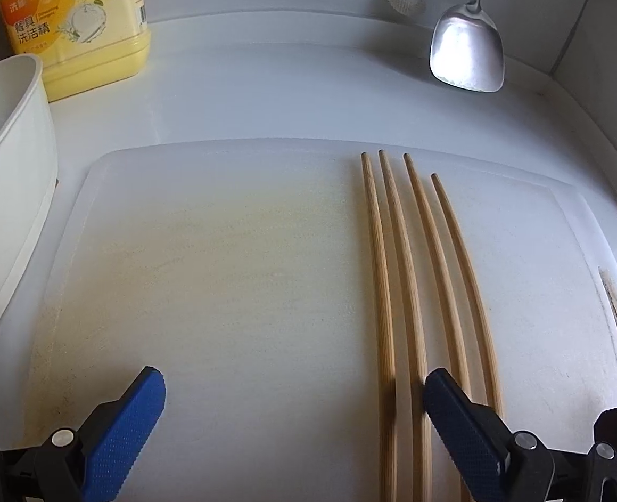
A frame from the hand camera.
Query: Estimate the extra distance from the camera to the surface at (383, 299) compared with the surface at (319, 399). Measure in cm. Digits only.
Result: 2.3
Query: Is the surface at (256, 462) less than 20 cm out from the lens? True or false?
Result: true
Query: Is the separation between the surface at (497, 399) and the camera under 4.7 cm? True or false?
Result: false
